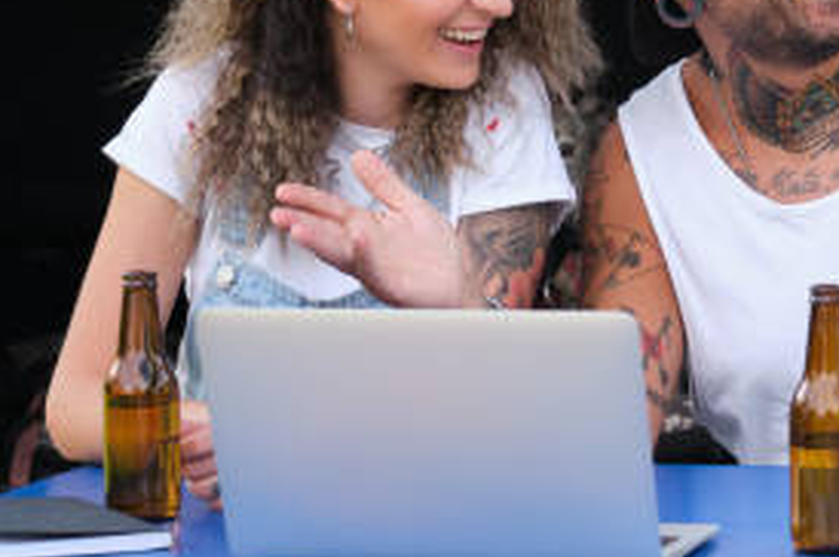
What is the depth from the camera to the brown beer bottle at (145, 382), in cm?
249.4
